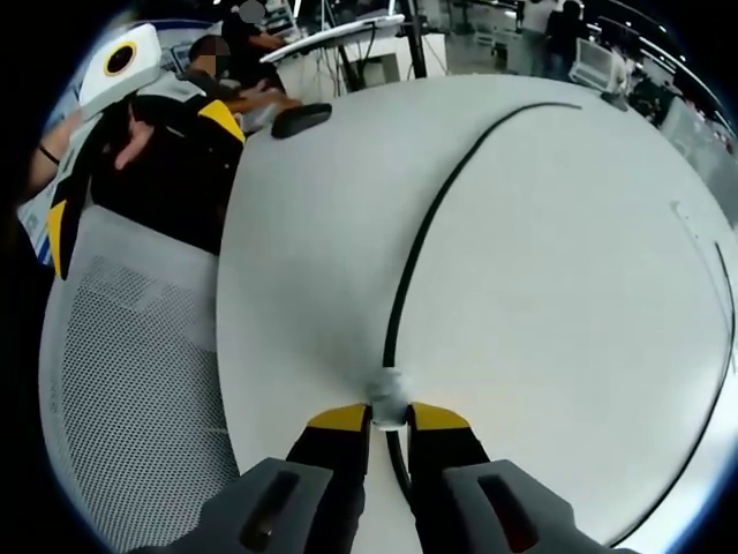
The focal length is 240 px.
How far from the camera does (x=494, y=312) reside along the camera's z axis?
0.451 feet

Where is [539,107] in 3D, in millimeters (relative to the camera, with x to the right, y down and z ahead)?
(262, -293, 254)

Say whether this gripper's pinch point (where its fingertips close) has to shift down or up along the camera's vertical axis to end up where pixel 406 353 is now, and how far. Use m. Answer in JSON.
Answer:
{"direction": "up", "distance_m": 0.023}

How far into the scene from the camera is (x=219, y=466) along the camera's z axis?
125 mm

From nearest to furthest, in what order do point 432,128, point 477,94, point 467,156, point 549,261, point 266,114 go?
point 549,261
point 467,156
point 432,128
point 477,94
point 266,114

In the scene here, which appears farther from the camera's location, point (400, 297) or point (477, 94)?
point (477, 94)

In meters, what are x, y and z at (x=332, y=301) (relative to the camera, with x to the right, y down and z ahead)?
(-0.031, 0.010, 0.161)

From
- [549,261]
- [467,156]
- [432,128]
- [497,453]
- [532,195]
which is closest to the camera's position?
[497,453]

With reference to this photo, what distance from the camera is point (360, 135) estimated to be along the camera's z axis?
0.26 meters

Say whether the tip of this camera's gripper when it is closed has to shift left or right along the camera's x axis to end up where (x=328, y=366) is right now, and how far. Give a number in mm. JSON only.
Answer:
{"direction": "left", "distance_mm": 36}

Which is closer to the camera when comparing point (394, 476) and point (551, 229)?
point (394, 476)

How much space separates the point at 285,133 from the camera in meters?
0.29

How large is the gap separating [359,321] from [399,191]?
117 millimetres

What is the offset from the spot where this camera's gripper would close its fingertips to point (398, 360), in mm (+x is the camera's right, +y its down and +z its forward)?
(7, -19, 10)

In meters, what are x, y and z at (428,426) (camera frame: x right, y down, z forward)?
(0.018, 0.053, 0.080)

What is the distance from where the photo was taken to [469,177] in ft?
0.63

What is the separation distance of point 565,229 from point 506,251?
0.215 ft

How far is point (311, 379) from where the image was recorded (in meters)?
0.14

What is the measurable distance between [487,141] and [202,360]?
1.188 ft

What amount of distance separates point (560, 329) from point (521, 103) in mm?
375

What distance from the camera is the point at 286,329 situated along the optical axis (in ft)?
0.52

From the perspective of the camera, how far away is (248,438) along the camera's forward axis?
12.5 cm

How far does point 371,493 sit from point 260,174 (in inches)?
13.44

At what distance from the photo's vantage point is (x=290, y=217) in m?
0.21

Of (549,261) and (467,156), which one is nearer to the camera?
(549,261)

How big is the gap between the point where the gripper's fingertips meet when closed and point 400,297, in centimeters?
5.9

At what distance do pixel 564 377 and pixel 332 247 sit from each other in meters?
0.18
